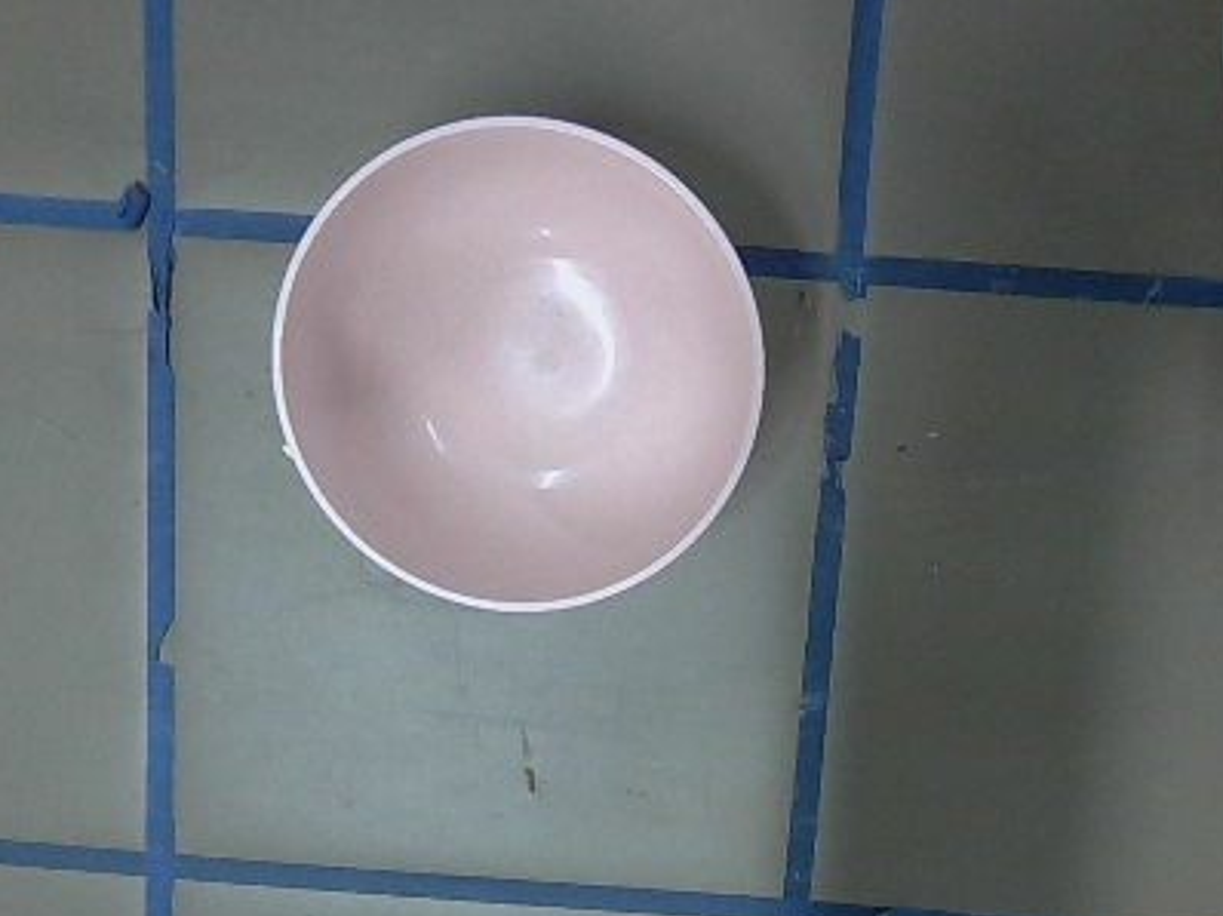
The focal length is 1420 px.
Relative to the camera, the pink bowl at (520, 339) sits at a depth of 48.9 cm.
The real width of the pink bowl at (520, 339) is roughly 14.8 cm.
